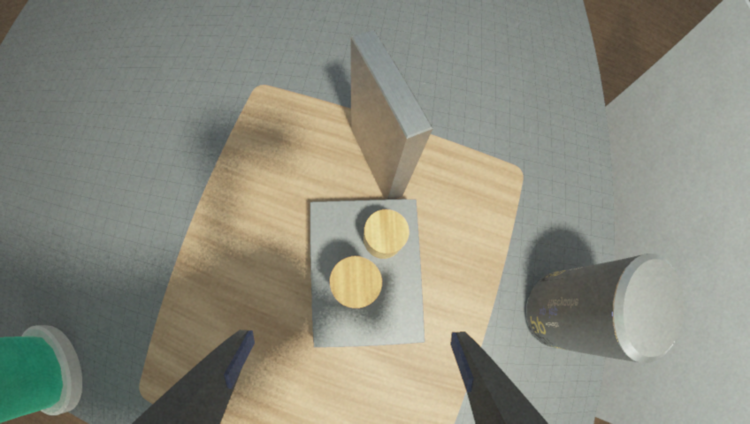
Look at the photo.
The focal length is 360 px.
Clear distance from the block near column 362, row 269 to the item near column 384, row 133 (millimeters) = 5
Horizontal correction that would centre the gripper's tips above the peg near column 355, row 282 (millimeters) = 26
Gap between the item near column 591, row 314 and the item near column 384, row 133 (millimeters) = 134
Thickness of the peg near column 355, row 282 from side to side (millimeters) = 28
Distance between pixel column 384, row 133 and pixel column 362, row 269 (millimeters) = 80
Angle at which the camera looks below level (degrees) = 76
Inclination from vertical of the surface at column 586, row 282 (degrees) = 0
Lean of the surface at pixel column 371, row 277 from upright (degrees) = 90
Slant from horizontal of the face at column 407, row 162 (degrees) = 90
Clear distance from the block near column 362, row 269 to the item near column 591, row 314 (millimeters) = 92
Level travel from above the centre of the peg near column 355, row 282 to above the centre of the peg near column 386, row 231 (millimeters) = 38
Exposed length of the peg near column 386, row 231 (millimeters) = 32
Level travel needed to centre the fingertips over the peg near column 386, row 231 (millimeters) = 63
